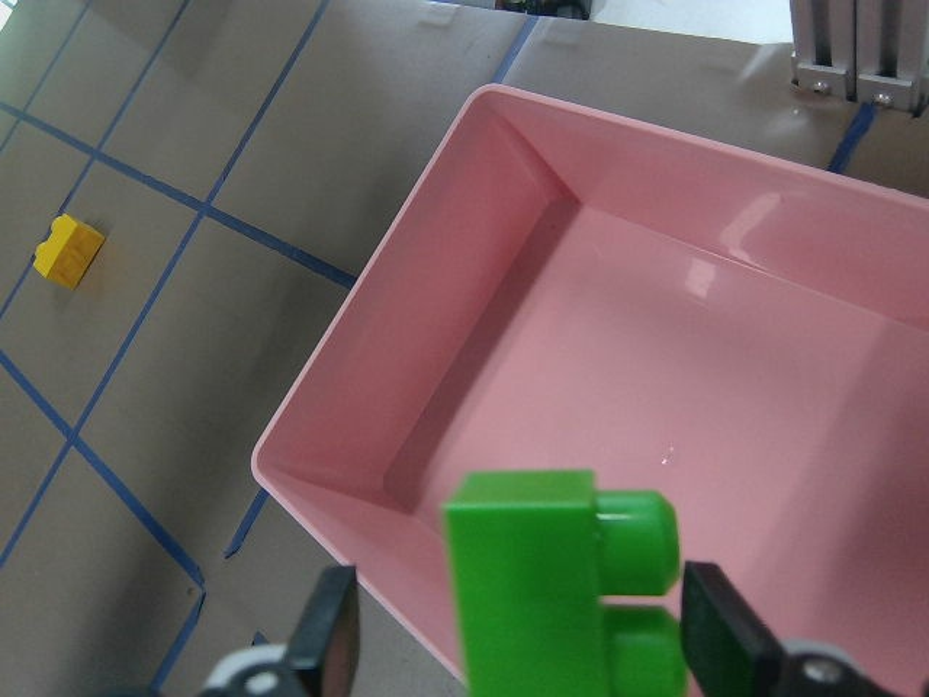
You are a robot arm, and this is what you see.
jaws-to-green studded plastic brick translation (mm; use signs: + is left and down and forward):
-5, -16, -9
